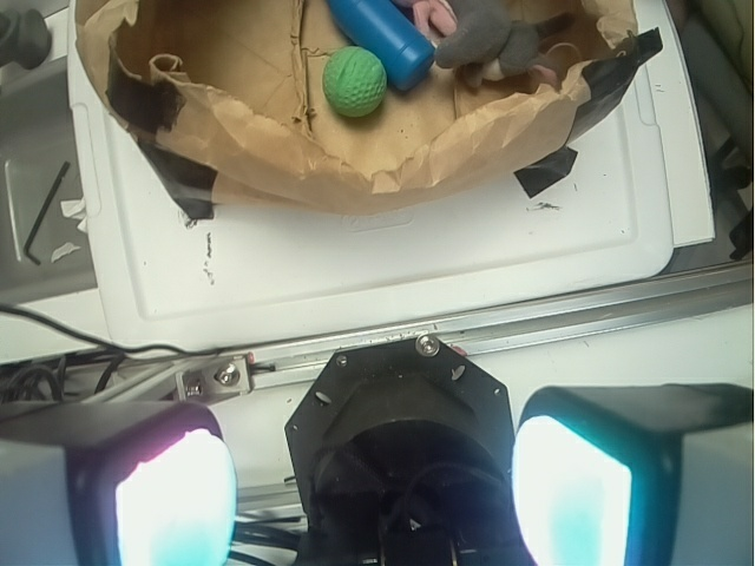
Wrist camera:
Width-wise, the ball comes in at 3.8 centimetres.
